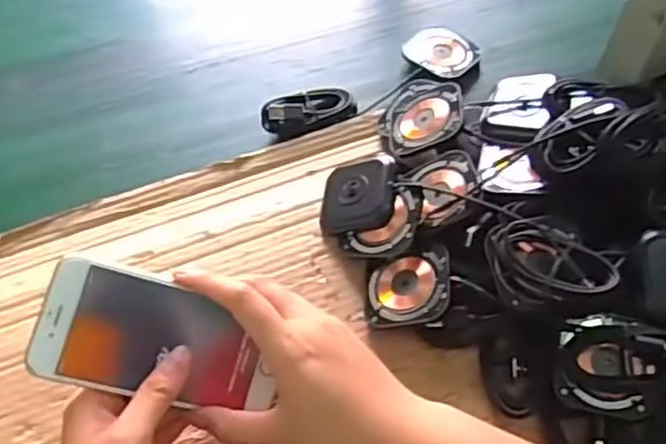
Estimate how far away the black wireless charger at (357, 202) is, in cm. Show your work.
Opposite edges: (358, 162), (357, 232)
Real span across the view ~ 5.1 cm
Apparent span = sqrt((358 - 357)**2 + (232 - 162)**2) = 70 px
Focal length ~ 710 px
Distance from the camera = focal length * real span / apparent span = 710 * 5.1 / 70 = 51.7 cm
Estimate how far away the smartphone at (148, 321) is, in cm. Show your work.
Opposite edges: (29, 339), (275, 390)
Real span across the view ~ 13.9 cm
Apparent span = sqrt((275 - 29)**2 + (390 - 339)**2) = 251 px
Distance from the camera = focal length * real span / apparent span = 710 * 13.9 / 251 = 39.3 cm
